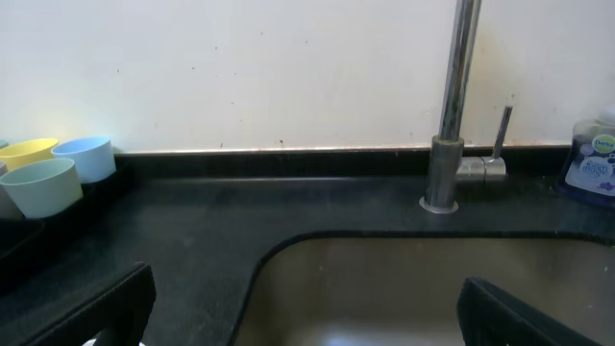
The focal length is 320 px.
How far is the spot at 274,151 from where the picture was taken? Reply in plain English.

That's 50.2 centimeters.

Can you measure the spot at 164,24 to the spot at 294,298? Reply in plain English.

Estimated: 40.7 centimeters.

The spot at 142,237 and the spot at 524,259: which one is nearer to the camera? Reply in plain English.

The spot at 524,259 is in front.

